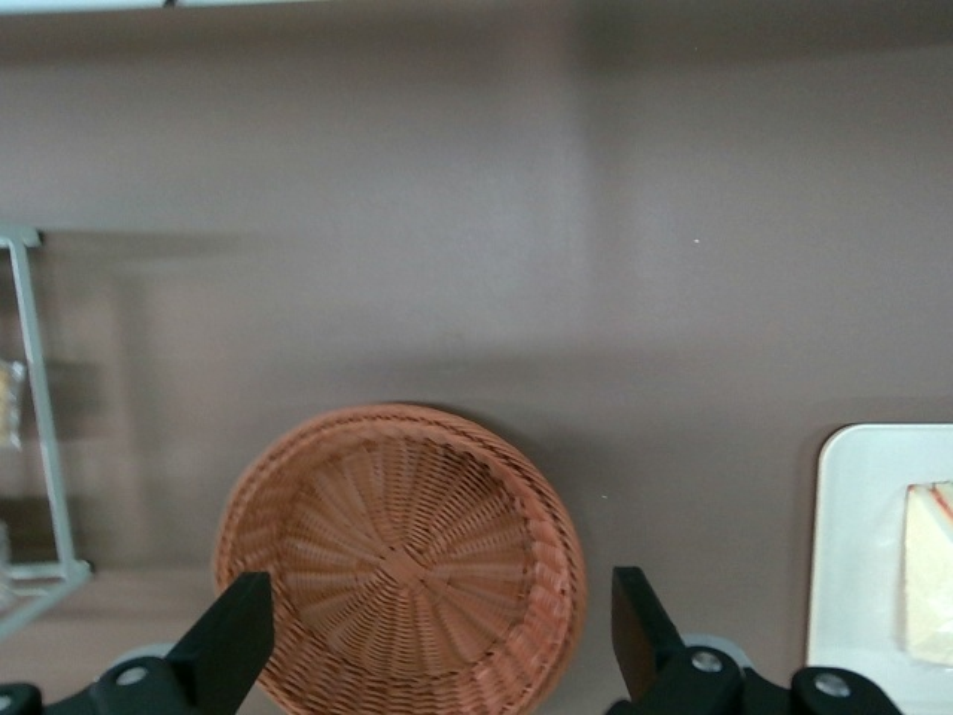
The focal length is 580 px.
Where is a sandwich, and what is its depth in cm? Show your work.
Location: (929, 574)
Endpoints: (927, 484), (927, 660)
Apparent span = 660 - 484 = 176 px
Real span: about 15.3 cm
Depth = focal length * real span / apparent span = 580 * 15.3 / 176 = 50.4 cm
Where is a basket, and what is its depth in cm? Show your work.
Location: (399, 557)
Endpoints: (215, 558), (582, 558)
Apparent span = 582 - 215 = 367 px
Real span: about 29.3 cm
Depth = focal length * real span / apparent span = 580 * 29.3 / 367 = 46.3 cm
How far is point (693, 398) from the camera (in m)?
0.480
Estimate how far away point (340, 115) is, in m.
0.473
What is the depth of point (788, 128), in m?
0.451
